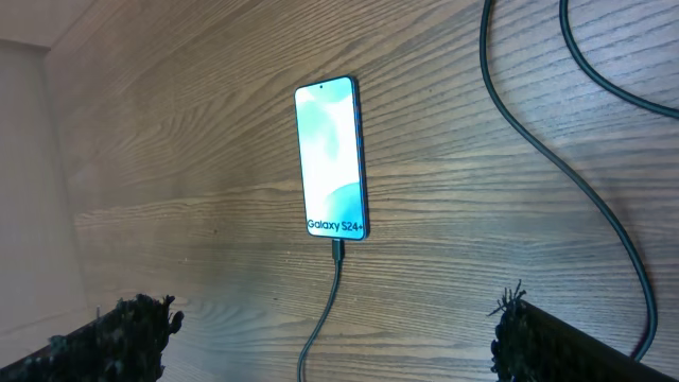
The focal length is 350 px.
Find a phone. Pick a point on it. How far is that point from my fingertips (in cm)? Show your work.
Where the fingertips would meet: pixel (335, 316), depth ≈ 9.5 cm
Phone: pixel (326, 100), depth ≈ 34.4 cm
Forward = object depth − fingertip depth = 34.4 − 9.5 = 24.9 cm
Right of the fingertips ≈ -1.0 cm
Down from the fingertips ≈ -12.4 cm
Total distance = √(forward² + right² + down²) = √(24.9² + (-1.0)² + (-12.4)²) = 27.8 cm
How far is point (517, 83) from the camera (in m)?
0.25
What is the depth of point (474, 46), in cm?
26.5
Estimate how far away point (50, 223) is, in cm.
79.5
